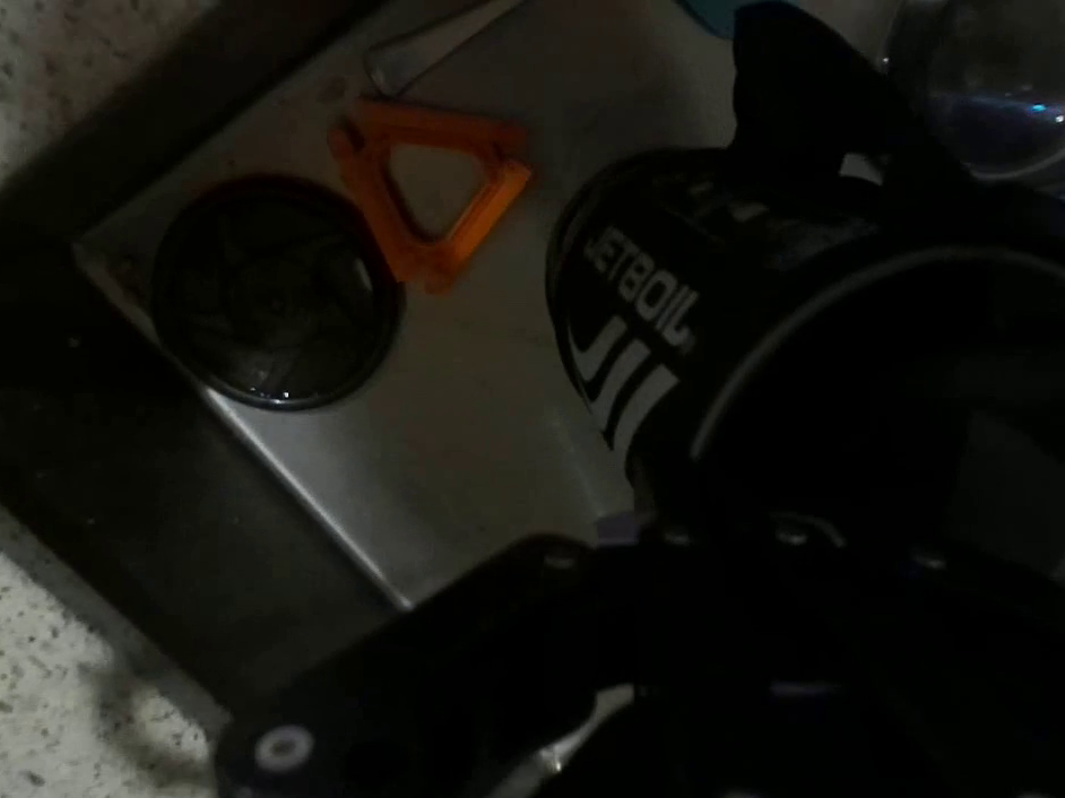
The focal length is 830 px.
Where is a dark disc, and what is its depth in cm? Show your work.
Position in the image: (277, 301)
Edge pixels: (184, 212), (370, 374)
Apparent size = sqrt((370 - 184)**2 + (374 - 212)**2) = 247 px
True size ~ 10.8 cm
Distance = focal length * true size / apparent size = 830 * 10.8 / 247 = 36.3 cm
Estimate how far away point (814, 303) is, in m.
0.15
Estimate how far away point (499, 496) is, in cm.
43.6
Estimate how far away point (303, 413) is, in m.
0.41
